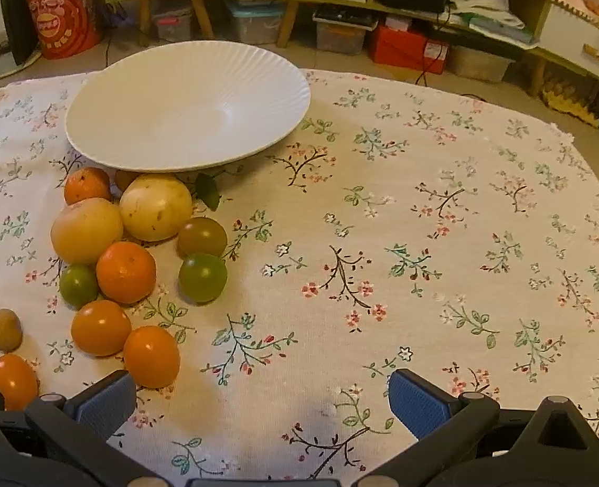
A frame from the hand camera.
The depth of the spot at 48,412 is 67 mm.
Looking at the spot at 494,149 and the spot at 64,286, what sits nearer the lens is the spot at 64,286.
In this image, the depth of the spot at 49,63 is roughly 1050 mm.
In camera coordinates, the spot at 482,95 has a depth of 1058 mm.
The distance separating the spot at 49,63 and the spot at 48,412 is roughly 1439 mm.
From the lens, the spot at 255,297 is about 232 mm away.
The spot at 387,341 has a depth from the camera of 222 mm.
